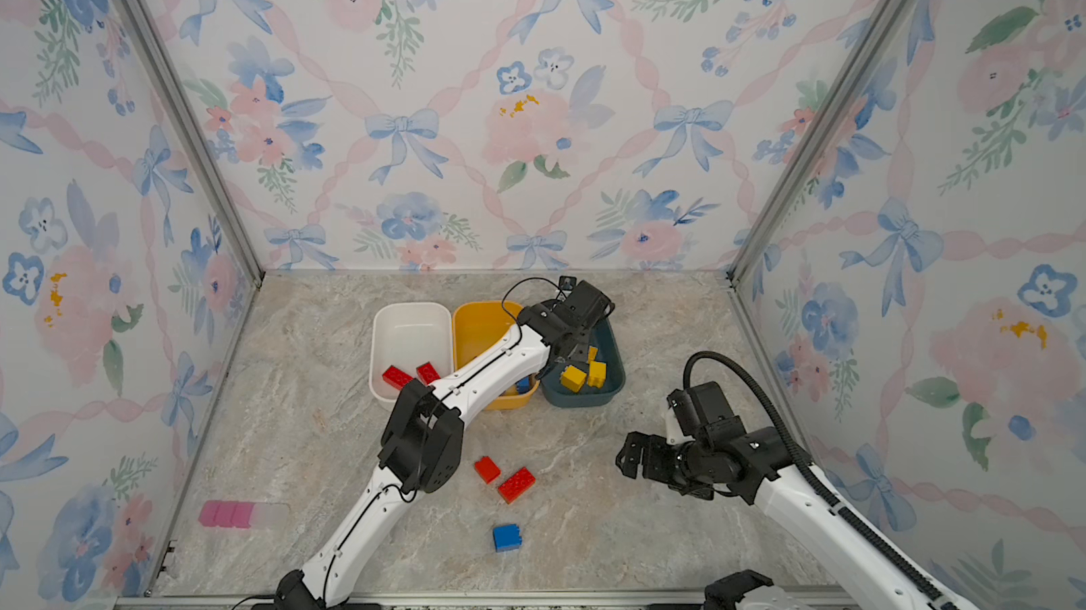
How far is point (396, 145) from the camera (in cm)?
101.4
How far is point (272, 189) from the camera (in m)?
1.08
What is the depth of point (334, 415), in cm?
98.9
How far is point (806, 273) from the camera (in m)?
1.03
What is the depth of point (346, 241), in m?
1.20
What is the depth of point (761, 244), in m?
1.16
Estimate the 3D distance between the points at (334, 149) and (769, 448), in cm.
90.6
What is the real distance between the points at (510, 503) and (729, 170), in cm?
80.9
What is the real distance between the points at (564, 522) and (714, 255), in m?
0.77
